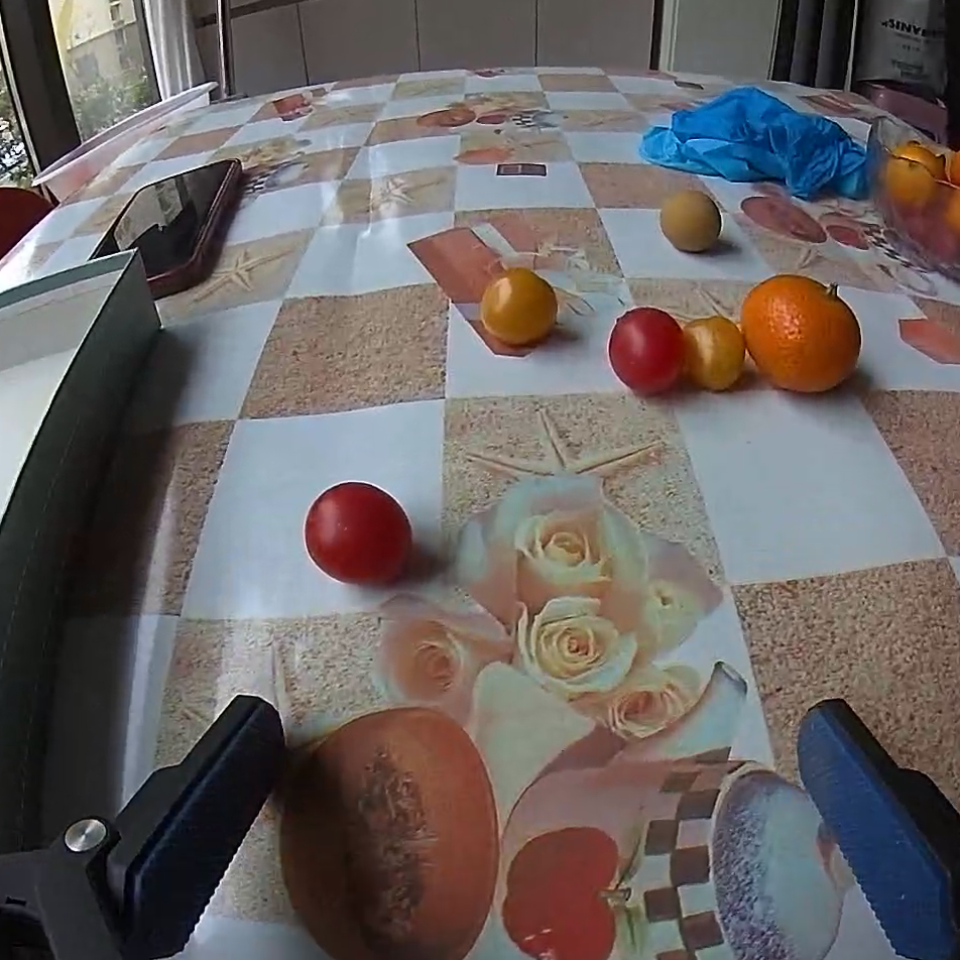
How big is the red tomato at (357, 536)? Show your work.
True span ≈ 2.1 cm
Endpoints: (357, 482), (357, 583)
Span in pixels = 583 - 482 = 101 px
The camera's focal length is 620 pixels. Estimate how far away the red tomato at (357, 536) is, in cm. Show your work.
Depth = focal length * true span / span in pixels = 620 * 2.1 / 101 = 12.9 cm
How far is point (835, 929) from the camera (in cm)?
8.8
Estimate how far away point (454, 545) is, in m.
0.141
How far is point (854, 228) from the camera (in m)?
0.265
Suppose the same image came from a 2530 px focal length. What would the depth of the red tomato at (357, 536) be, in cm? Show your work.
Depth = focal length * true span / span in pixels = 2530 * 2.1 / 101 = 52.6 cm
